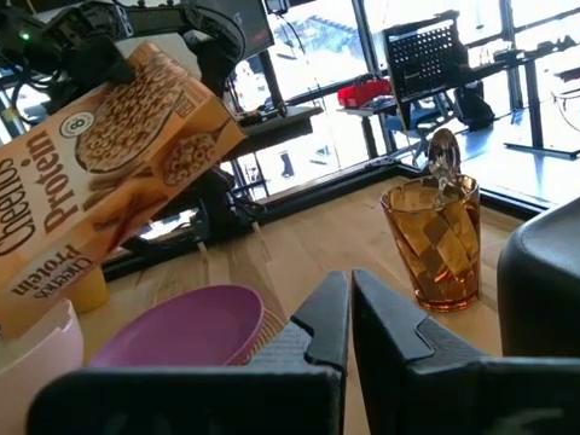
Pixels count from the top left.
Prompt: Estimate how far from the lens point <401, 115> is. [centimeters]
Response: Its depth is about 240.9 centimeters.

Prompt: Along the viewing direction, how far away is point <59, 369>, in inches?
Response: It's roughly 14.7 inches from the lens.

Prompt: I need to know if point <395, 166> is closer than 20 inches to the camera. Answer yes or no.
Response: no

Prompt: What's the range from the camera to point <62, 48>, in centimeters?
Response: Close to 48.4 centimeters.

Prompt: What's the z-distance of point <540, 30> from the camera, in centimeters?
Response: Maybe 364.5 centimeters.

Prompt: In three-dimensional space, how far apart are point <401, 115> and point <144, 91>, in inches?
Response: Somewhere around 87.3 inches.

